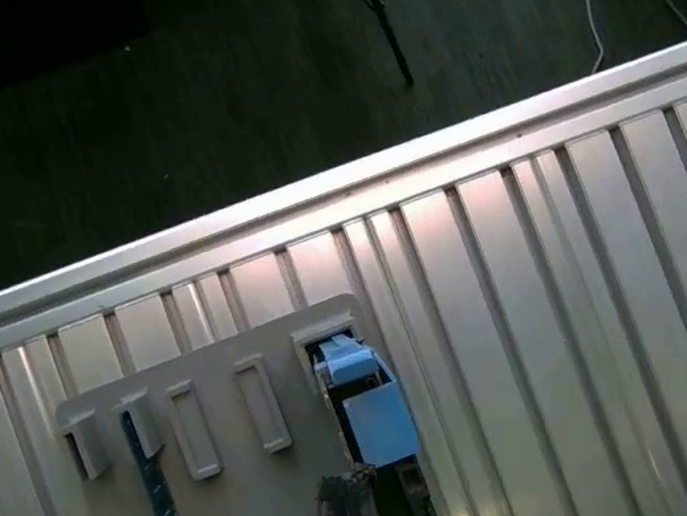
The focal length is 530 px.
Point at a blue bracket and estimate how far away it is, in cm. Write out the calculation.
Position in the image: (378, 413)
Edges: (345, 410), (396, 383)
Apparent size = sqrt((396 - 345)^2 + (410 - 383)^2) = 58 px
Real size ≈ 2.1 cm
Distance from the camera = focal length * real size / apparent size = 530 * 2.1 / 58 = 19.2 cm
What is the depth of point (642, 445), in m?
0.341
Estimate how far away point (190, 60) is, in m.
1.175
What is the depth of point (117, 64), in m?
1.172
